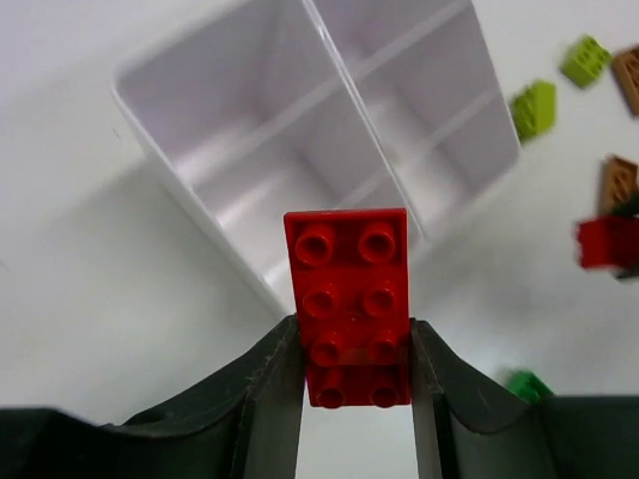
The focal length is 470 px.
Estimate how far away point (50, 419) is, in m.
0.037
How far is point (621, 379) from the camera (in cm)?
41.0
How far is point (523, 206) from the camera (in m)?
0.396
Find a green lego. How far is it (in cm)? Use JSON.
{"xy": [585, 60], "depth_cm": 41.0}
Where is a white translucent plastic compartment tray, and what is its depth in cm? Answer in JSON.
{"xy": [328, 95], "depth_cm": 24.9}
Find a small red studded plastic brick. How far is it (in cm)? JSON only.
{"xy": [346, 254], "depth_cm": 12.5}
